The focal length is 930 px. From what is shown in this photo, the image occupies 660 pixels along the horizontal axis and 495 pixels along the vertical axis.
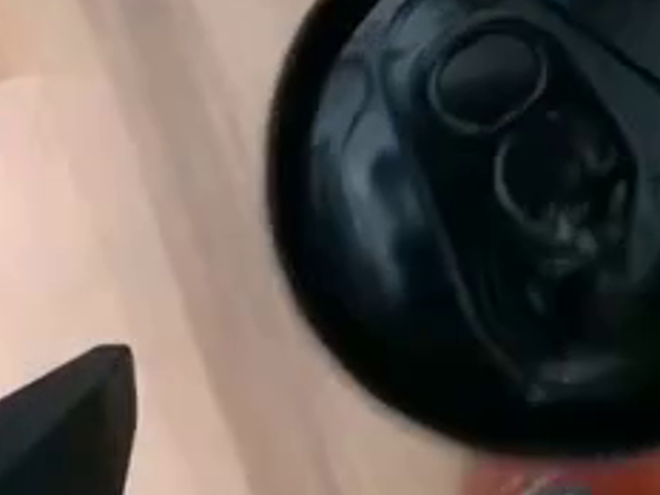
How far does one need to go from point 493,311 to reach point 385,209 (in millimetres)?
13

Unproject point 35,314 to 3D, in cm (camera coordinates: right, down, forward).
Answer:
(-9.4, 2.1, 29.5)

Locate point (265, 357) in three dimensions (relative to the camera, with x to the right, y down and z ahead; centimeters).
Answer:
(-2.0, 3.4, 29.2)

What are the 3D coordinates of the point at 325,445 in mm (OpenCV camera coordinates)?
(-1, 62, 293)

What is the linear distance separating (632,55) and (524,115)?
0.011 m

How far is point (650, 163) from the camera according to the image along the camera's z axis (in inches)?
3.22

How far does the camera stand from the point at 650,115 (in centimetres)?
8.2

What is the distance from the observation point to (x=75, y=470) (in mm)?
88

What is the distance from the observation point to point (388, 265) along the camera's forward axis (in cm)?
8.4

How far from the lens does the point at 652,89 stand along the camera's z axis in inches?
3.21

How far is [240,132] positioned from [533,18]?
20.9cm

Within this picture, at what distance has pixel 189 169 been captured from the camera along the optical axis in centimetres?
28.7

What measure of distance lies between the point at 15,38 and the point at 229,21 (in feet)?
0.223

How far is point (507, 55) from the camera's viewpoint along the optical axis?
0.270 feet

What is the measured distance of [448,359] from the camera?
83 millimetres

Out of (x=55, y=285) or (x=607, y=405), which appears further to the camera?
(x=55, y=285)

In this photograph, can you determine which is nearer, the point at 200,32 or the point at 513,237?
the point at 513,237

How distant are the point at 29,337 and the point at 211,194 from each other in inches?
2.95

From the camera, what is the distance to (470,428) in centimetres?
8.3

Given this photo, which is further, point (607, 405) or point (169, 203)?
point (169, 203)

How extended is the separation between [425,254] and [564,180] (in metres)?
0.014
